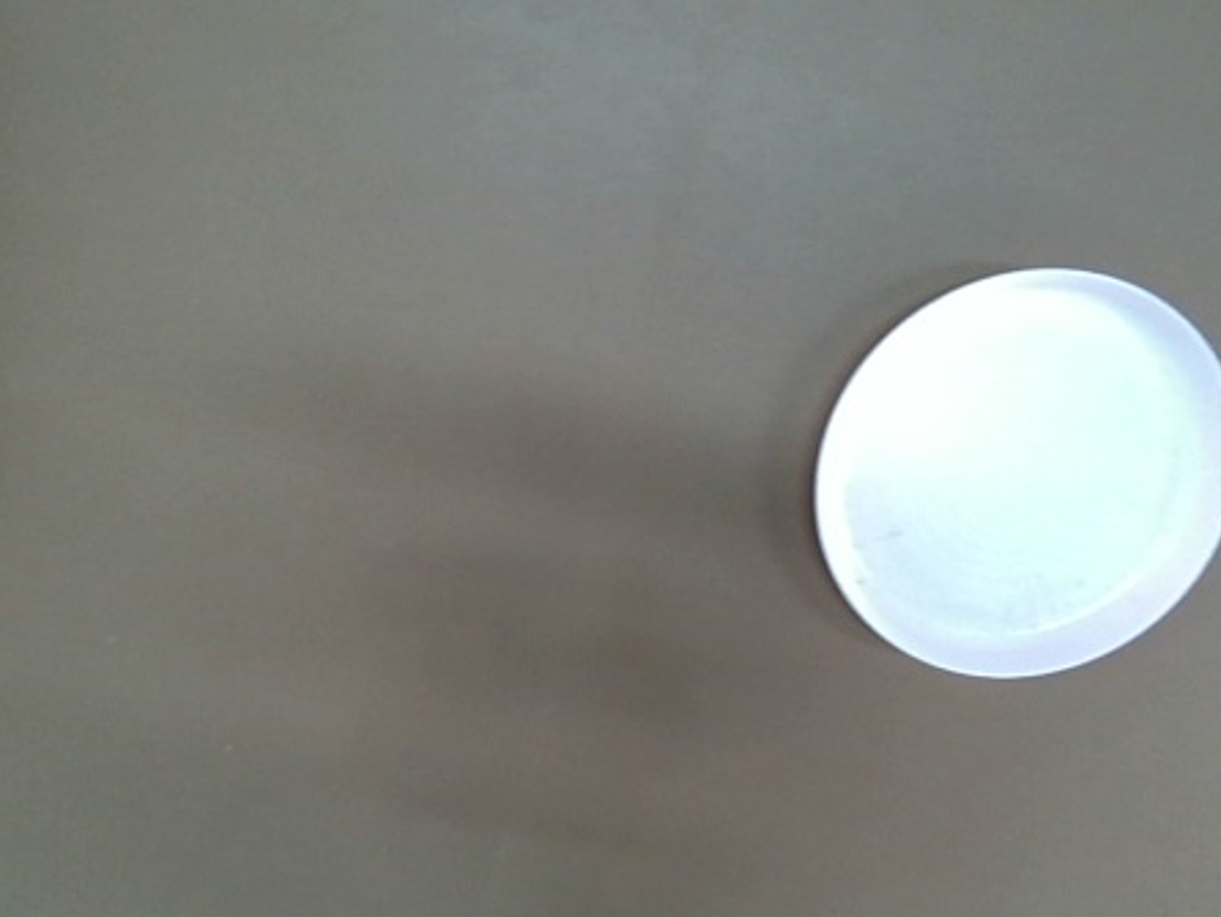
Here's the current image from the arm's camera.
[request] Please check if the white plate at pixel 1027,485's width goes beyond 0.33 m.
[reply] no
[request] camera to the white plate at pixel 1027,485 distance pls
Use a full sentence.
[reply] The white plate at pixel 1027,485 sits 0.483 m from the camera.
